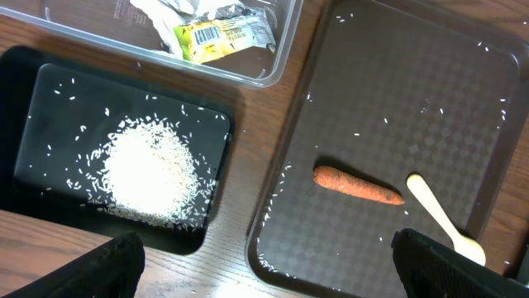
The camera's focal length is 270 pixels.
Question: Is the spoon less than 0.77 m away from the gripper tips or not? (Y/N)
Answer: Y.

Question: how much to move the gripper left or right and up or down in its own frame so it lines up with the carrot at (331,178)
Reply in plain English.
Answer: You'd move 0.081 m to the right and 0.107 m down.

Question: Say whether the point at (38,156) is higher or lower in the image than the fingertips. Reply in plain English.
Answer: In the image, the point at (38,156) appears higher than the fingertips.

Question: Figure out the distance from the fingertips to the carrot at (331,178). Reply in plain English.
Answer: Estimated at 0.252 m.

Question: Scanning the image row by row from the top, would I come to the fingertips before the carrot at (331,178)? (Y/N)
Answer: N.

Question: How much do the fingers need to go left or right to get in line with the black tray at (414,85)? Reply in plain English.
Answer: My estimate is 0.197 m to the right.

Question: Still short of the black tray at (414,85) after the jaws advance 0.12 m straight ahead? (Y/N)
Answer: Y.

